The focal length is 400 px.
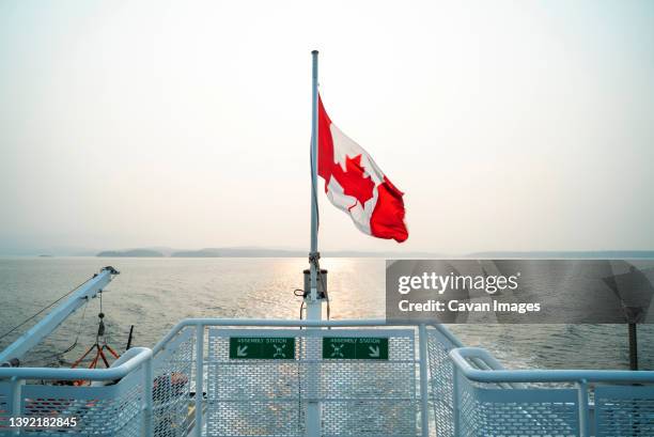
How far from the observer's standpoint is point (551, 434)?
2.57m

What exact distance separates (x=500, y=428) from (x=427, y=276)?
3781 millimetres

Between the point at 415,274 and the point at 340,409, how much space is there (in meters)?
3.41

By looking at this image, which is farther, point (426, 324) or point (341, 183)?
point (341, 183)

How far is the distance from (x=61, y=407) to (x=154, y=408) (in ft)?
3.69

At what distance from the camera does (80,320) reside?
152 ft

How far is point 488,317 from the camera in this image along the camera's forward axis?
55938 millimetres

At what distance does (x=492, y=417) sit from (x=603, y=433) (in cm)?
73

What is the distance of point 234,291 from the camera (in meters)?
78.2

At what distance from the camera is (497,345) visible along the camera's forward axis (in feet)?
101

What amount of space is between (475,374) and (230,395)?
10.7ft

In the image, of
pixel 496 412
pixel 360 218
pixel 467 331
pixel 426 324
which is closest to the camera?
pixel 496 412

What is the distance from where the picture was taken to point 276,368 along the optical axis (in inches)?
191

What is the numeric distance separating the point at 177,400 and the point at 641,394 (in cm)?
413

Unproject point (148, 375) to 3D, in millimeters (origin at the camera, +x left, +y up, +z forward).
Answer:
(1536, -1348, 3408)

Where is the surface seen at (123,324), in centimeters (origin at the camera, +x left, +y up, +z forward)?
(2135, -1110, 4166)

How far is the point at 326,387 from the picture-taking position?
484cm

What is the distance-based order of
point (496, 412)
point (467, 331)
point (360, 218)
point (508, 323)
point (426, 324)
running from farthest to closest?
point (508, 323) > point (467, 331) > point (360, 218) > point (426, 324) > point (496, 412)

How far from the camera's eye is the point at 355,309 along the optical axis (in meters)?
56.0

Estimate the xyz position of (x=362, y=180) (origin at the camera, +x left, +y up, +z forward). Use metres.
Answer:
(-0.67, 0.72, 7.46)

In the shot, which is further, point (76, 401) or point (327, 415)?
point (327, 415)

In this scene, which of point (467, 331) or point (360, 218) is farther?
point (467, 331)

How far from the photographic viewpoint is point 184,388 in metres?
4.56
